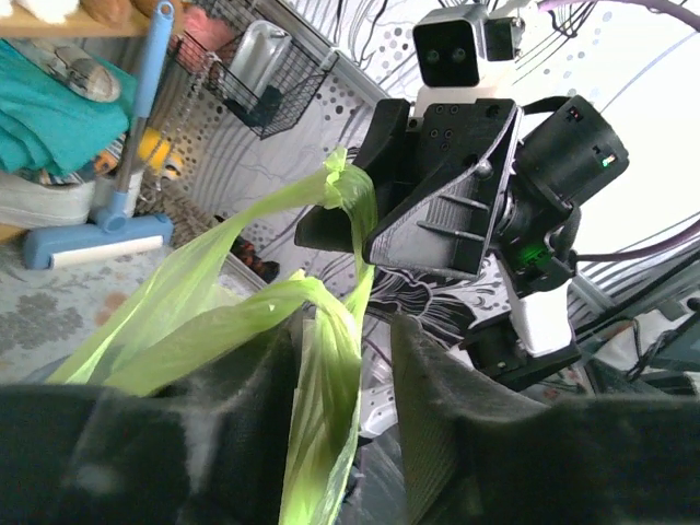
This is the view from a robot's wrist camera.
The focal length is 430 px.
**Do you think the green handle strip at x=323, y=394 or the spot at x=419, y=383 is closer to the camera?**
Should be the spot at x=419, y=383.

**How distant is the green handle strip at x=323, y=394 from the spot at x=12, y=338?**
About 63.9 centimeters, straight-line.

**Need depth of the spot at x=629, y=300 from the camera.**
It's about 75.3 centimeters away.

